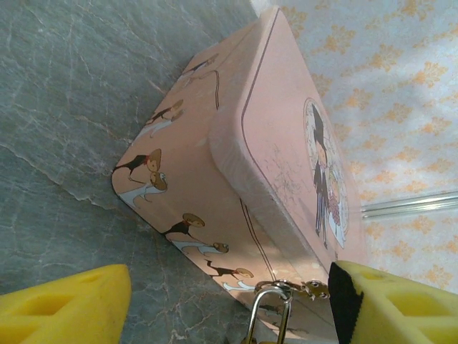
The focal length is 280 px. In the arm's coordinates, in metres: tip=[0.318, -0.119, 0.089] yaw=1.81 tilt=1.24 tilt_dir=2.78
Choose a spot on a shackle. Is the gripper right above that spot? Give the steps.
Shackle: at (266, 315)
Spot straight below the gripper: (87, 285)
Gap right in the image ≈ 0.158 m
Gap up in the image ≈ -0.016 m
Image right, in the arm's axes = (cos(yaw), sin(yaw)) = (cos(1.81), sin(1.81)) = (-0.237, 0.972)
Image up, in the arm's axes = (-sin(yaw), cos(yaw)) = (-0.972, -0.237)
Move = gap right × image right + gap up × image up = 0.158 × (-0.237, 0.972) + (-0.016) × (-0.972, -0.237) = (-0.022, 0.157) m
Target = tip + move = (0.318, -0.119) + (-0.022, 0.157) = (0.296, 0.038) m
Length of the move = √((-0.022)² + 0.157²) = 0.159 m
Lined up (within 0.02 m)? 0.159 ≥ 0.02, so no
